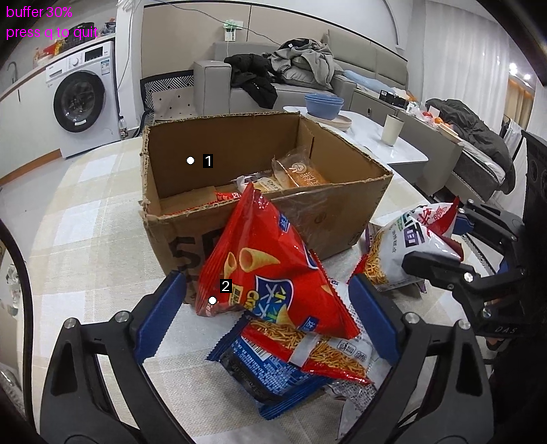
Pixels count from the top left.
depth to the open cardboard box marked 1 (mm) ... 302
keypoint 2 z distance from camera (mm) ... 137
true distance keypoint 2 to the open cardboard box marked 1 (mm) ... 233
